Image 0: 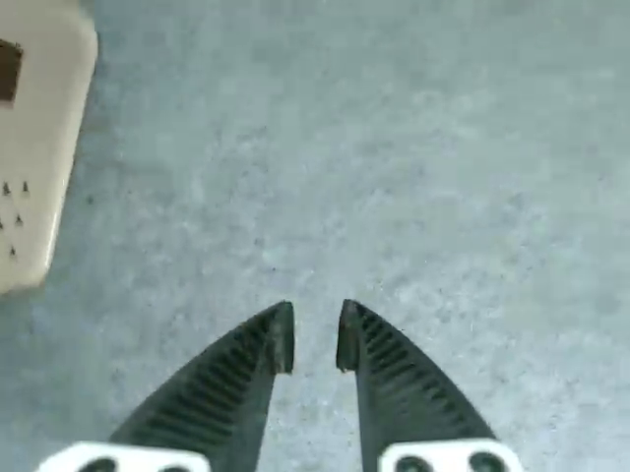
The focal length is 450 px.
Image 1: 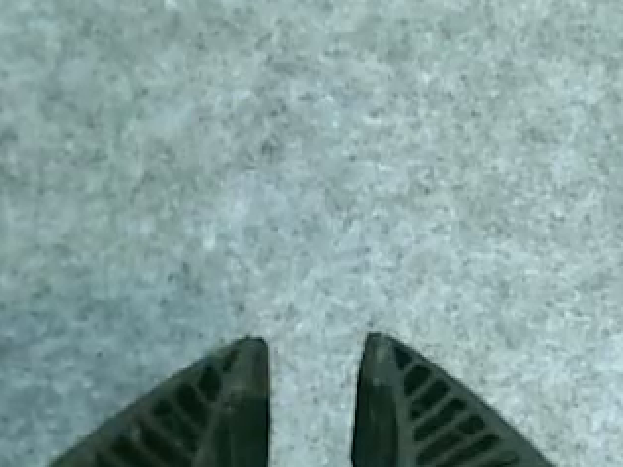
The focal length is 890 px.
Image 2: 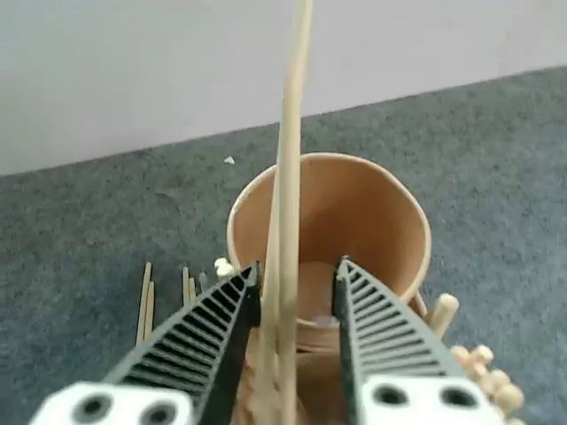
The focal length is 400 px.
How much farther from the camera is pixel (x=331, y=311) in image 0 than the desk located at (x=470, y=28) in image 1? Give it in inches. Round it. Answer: 4 inches.
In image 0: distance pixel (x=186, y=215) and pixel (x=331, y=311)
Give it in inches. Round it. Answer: About 4 inches.
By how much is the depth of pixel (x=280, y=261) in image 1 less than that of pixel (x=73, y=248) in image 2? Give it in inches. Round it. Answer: 8 inches.
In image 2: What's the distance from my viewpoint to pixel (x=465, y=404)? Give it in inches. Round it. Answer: About 3 inches.
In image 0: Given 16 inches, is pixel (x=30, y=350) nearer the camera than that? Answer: Yes.
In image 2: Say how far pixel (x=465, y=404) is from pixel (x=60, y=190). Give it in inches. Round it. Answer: About 17 inches.
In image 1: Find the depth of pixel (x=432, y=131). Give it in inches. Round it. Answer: About 7 inches.
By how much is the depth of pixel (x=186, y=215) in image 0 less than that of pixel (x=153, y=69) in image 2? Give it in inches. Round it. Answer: 6 inches.
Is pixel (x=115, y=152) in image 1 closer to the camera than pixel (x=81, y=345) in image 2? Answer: Yes.
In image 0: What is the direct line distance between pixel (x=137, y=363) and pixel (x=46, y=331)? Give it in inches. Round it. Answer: About 2 inches.
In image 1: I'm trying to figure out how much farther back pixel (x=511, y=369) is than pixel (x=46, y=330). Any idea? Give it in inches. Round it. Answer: About 1 inch.
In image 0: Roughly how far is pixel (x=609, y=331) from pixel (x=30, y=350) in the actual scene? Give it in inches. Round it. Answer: About 15 inches.
